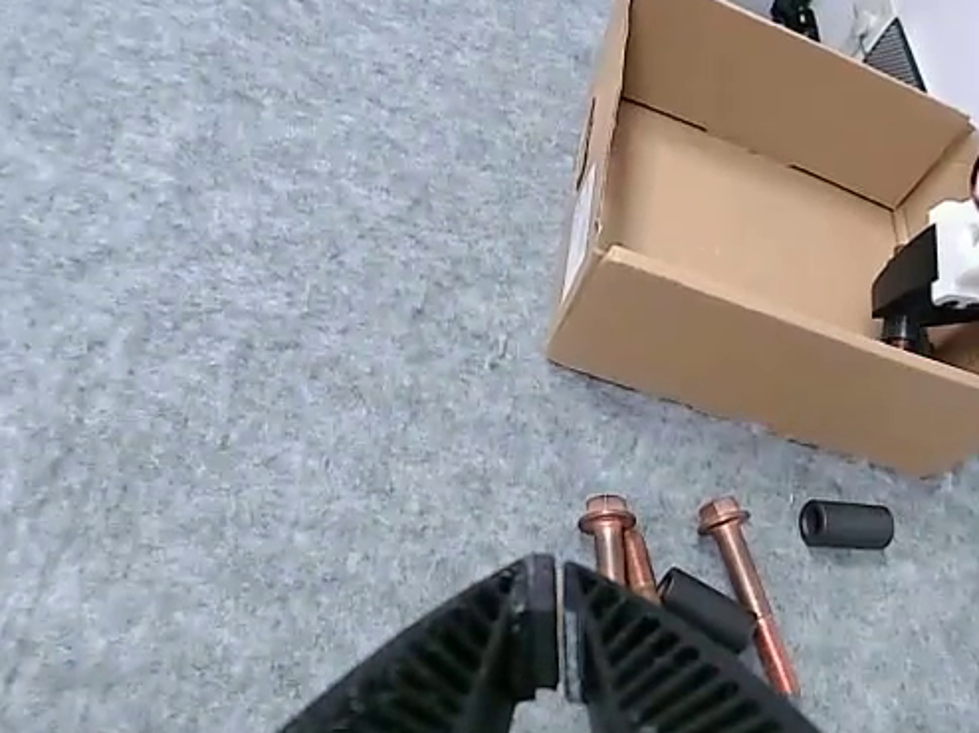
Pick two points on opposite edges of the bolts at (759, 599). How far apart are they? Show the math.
Actual size ~ 6.7 cm
Edge pixels: (712, 499), (793, 672)
Apparent size = sqrt((793 - 712)**2 + (672 - 499)**2) = 191 px
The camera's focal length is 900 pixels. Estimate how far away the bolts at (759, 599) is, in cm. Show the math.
Distance from the camera = focal length * actual size / apparent size = 900 * 6.7 / 191 = 31.6 cm
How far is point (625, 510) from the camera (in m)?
0.319
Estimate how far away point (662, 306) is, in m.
0.325
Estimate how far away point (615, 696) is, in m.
0.102
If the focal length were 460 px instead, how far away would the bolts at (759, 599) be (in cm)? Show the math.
Distance from the camera = focal length * actual size / apparent size = 460 * 6.7 / 191 = 16.1 cm
